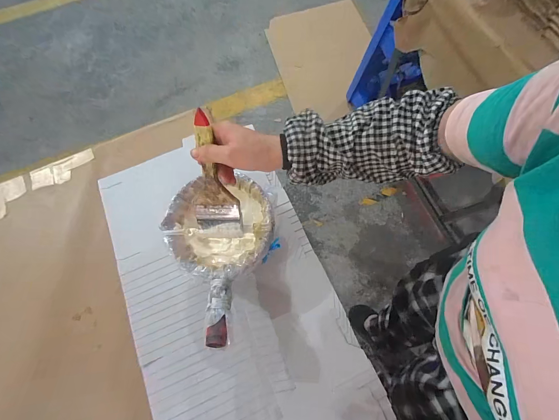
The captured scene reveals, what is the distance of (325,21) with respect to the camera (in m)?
1.70

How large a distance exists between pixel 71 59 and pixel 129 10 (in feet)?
1.52

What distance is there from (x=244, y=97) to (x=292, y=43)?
534mm

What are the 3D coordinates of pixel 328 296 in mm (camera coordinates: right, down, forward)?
(95, 166, 528)

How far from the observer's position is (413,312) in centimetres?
65.4

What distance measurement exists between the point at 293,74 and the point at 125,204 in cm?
145.9

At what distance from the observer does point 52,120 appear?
1.56 meters

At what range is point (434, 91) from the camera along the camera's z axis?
341 mm

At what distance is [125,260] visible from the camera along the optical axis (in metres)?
0.57

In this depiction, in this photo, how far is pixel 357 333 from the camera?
106.2 centimetres

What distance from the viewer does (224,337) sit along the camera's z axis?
40.3 centimetres

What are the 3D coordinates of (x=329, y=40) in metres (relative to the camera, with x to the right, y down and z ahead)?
(0.311, -1.024, 1.736)

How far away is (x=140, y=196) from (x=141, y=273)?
6.64 inches

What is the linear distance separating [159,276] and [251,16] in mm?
1786

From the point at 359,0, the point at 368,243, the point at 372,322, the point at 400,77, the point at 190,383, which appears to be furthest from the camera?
the point at 359,0

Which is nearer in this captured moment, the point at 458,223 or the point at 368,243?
the point at 458,223

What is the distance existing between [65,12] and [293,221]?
84.59 inches

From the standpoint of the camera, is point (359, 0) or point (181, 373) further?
point (359, 0)

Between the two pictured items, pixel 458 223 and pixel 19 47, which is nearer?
pixel 458 223

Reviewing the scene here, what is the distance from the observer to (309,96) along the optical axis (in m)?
1.86

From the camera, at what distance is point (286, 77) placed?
176.3cm

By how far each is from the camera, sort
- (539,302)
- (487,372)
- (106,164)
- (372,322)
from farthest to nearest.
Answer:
(372,322)
(106,164)
(487,372)
(539,302)

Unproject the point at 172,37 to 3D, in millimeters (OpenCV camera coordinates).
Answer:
(-612, -995, 1702)
